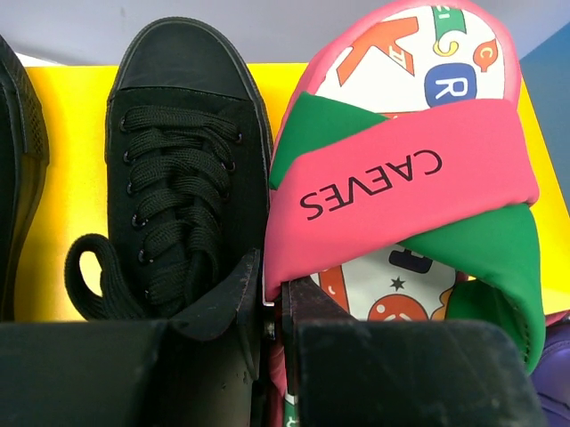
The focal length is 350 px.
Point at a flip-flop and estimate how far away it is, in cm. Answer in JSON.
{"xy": [370, 177], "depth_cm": 11.4}
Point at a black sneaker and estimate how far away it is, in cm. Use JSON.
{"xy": [24, 155], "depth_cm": 16.8}
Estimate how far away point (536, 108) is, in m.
0.278
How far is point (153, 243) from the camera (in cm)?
13.1
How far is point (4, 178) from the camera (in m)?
0.156
